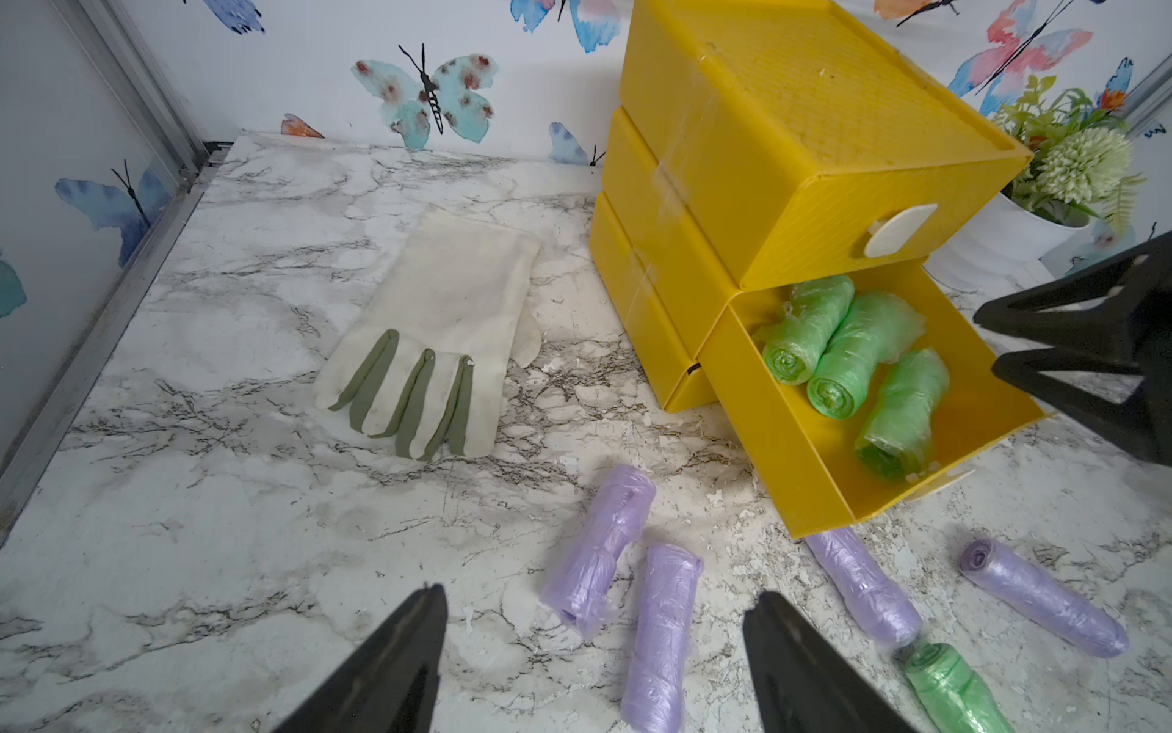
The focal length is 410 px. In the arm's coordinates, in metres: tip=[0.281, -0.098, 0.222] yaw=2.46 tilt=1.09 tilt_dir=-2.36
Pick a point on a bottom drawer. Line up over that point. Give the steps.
Bottom drawer: pixel (824, 490)
Spot straight below the gripper: (530, 655)
Offset right in the image ≈ 0.151 m
Offset up in the image ≈ 0.069 m
Image right, in the arm's axes = (cos(yaw), sin(yaw)) = (cos(2.46), sin(2.46)) = (-0.777, 0.630)
Image up, in the arm's axes = (-sin(yaw), cos(yaw)) = (-0.630, -0.777)
Move = offset right × image right + offset up × image up = 0.151 × (-0.777, 0.630) + 0.069 × (-0.630, -0.777) = (-0.161, 0.042) m
Goal = tip + move = (0.281, -0.098) + (-0.161, 0.042) = (0.120, -0.056) m
Length of the move = √((-0.161)² + 0.042²) = 0.166 m
Lined up before the move (within 0.02 m)? 0.166 ≥ 0.02, so no
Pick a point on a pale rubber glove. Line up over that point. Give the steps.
Pale rubber glove: pixel (417, 364)
Spot straight below the gripper: (530, 655)
Offset right in the image ≈ -0.110 m
Offset up in the image ≈ 0.191 m
Image right, in the arm's axes = (cos(yaw), sin(yaw)) = (cos(2.46), sin(2.46)) = (-0.777, 0.630)
Image up, in the arm's axes = (-sin(yaw), cos(yaw)) = (-0.630, -0.777)
Move = offset right × image right + offset up × image up = -0.110 × (-0.777, 0.630) + 0.191 × (-0.630, -0.777) = (-0.035, -0.218) m
Goal = tip + move = (0.281, -0.098) + (-0.035, -0.218) = (0.246, -0.316) m
Length of the move = √((-0.035)² + (-0.218)²) = 0.221 m
Lined up before the move (within 0.02 m)? 0.221 ≥ 0.02, so no
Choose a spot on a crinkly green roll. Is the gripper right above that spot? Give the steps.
Crinkly green roll: pixel (795, 339)
Spot straight below the gripper: (530, 655)
Offset right in the image ≈ 0.162 m
Offset up in the image ≈ 0.169 m
Image right, in the arm's axes = (cos(yaw), sin(yaw)) = (cos(2.46), sin(2.46)) = (-0.777, 0.630)
Image up, in the arm's axes = (-sin(yaw), cos(yaw)) = (-0.630, -0.777)
Move = offset right × image right + offset up × image up = 0.162 × (-0.777, 0.630) + 0.169 × (-0.630, -0.777) = (-0.232, -0.029) m
Goal = tip + move = (0.281, -0.098) + (-0.232, -0.029) = (0.049, -0.127) m
Length of the move = √((-0.232)² + (-0.029)²) = 0.234 m
Lined up (within 0.02 m)? 0.234 ≥ 0.02, so no
